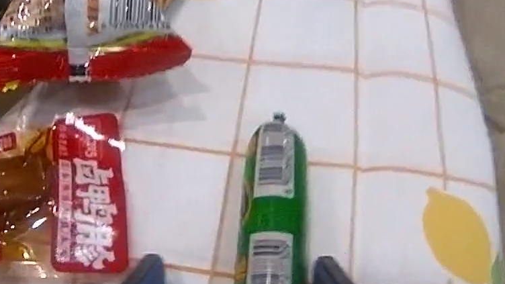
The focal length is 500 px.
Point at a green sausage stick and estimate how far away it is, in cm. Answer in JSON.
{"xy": [272, 257], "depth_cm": 15.0}
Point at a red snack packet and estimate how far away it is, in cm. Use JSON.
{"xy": [88, 242], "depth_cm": 16.7}
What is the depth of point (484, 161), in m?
0.20
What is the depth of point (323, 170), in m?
0.19
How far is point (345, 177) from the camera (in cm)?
18.9
